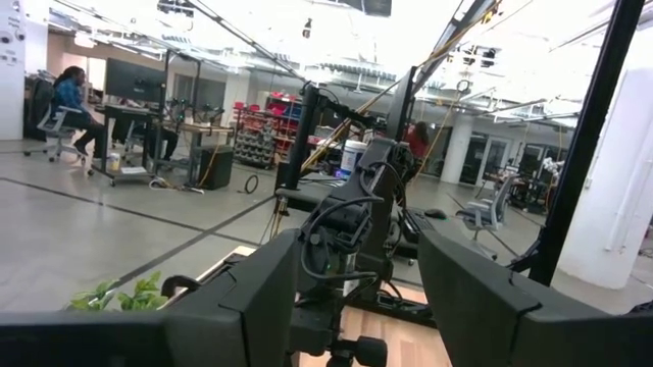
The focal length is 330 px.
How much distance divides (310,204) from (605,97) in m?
0.899

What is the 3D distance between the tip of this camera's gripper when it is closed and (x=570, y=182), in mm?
736

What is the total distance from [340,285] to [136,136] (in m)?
4.791

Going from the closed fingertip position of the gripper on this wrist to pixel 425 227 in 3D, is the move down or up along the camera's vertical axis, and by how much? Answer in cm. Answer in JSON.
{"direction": "down", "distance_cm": 15.2}

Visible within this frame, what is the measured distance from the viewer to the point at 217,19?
494.8cm

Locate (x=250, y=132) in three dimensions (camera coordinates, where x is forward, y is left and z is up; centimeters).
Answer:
(550.4, 131.5, 91.4)

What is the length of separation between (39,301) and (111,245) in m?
0.773

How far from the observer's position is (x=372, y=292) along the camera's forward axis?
2.751 ft

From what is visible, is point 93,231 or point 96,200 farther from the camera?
point 96,200

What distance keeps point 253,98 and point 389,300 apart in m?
5.187

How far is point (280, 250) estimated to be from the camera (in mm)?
88

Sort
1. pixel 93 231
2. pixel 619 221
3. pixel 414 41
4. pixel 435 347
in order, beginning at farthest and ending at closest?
pixel 414 41 > pixel 619 221 > pixel 93 231 > pixel 435 347

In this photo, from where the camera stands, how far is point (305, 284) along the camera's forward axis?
1.240 ft

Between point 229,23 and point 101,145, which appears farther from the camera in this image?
point 229,23

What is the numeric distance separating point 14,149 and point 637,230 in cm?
764.4

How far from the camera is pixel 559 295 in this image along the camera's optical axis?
0.207 feet

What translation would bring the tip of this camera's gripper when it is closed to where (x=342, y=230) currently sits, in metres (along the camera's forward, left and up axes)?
(0.337, -0.007, -0.040)

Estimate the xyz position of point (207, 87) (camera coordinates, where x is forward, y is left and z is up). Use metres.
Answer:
(5.438, 2.013, 1.649)

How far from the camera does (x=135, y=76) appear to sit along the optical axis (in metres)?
4.045

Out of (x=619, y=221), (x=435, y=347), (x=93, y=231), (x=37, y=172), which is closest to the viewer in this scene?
(x=435, y=347)

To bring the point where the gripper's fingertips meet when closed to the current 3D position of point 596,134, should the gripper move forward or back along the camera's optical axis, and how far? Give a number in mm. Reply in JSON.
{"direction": "forward", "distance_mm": 529}

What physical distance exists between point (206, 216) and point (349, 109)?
2648 mm

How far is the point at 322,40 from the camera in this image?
16.812ft

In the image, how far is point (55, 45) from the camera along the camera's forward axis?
199.79 inches

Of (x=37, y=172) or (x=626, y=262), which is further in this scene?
(x=37, y=172)

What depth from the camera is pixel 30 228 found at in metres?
2.627

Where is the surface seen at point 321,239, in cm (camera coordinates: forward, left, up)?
(39.4, 0.9, -6.2)
